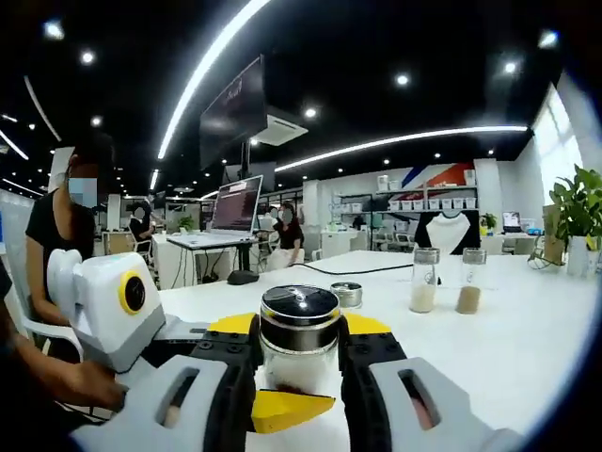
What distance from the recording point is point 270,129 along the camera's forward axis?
3034 millimetres

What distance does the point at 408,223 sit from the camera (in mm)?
4468

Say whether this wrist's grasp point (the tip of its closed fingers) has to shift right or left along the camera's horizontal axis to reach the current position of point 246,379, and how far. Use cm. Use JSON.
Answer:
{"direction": "left", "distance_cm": 3.1}

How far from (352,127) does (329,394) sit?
13.501 feet

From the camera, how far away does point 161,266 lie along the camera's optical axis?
1.61 m

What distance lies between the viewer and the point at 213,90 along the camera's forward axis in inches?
85.93

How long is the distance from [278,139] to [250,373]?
3.82m

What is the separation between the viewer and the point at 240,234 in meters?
0.74

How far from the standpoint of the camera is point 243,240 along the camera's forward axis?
0.68m

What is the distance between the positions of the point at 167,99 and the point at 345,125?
3.23 meters

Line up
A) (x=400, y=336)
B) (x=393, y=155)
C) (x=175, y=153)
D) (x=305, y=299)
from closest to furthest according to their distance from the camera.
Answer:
(x=305, y=299), (x=400, y=336), (x=175, y=153), (x=393, y=155)

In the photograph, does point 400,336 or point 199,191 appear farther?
point 199,191

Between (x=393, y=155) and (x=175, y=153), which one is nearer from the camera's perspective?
(x=175, y=153)

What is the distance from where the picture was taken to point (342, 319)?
99 millimetres

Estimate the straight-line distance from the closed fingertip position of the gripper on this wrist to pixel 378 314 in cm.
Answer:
27.0

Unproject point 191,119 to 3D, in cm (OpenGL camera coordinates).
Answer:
(-190.8, 189.7, -279.0)

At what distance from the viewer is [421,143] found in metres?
3.87

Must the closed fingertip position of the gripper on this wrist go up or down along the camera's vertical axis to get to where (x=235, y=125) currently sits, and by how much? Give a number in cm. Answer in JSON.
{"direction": "up", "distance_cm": 45.5}

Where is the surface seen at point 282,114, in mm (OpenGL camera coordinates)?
(-250, 1729, -2739)

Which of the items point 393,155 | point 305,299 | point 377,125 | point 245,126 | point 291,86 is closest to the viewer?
point 305,299

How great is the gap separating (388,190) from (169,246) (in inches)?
197.50

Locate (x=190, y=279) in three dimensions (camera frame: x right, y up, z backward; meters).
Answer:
(-1.082, -0.533, -1.729)

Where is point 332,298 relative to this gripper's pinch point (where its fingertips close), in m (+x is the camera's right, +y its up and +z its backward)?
(0.008, 0.013, 0.019)

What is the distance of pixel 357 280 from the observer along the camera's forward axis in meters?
0.57

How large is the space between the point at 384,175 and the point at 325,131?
2242 mm

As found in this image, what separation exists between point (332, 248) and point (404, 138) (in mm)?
2574
